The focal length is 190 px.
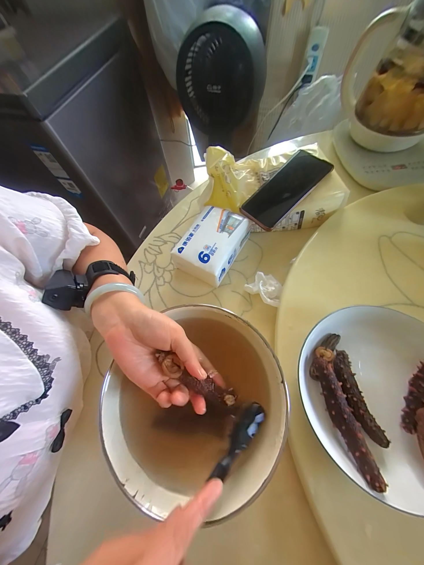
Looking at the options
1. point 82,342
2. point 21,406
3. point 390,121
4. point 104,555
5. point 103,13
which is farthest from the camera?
point 103,13

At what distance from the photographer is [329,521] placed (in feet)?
0.631

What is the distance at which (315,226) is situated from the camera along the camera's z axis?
15.06 inches

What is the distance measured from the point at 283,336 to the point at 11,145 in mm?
861

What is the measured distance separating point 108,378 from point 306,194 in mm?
400

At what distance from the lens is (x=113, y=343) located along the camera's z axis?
0.204 meters

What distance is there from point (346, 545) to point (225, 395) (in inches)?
6.75

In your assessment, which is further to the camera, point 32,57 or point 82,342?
point 32,57

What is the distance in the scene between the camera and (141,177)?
3.628 feet

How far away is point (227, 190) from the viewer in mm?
349

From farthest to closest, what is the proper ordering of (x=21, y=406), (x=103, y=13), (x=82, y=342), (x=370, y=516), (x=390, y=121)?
(x=103, y=13), (x=390, y=121), (x=82, y=342), (x=370, y=516), (x=21, y=406)

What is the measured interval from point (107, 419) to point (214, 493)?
13.0cm

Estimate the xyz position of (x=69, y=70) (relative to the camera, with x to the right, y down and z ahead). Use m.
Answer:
(-0.647, -0.961, 0.865)

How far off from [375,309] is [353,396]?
0.108m

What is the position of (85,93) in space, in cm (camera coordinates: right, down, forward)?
(-60.4, -90.4, 91.3)

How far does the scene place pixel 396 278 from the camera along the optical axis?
29.4 cm

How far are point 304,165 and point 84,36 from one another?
1.121m

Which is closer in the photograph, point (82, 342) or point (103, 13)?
point (82, 342)

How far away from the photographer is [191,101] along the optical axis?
2.153ft

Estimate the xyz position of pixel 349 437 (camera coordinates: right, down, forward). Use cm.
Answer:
(14.0, 15.8, 19.4)

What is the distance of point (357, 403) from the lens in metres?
0.207

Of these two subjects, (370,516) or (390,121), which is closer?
(370,516)

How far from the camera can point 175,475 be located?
21.0 cm
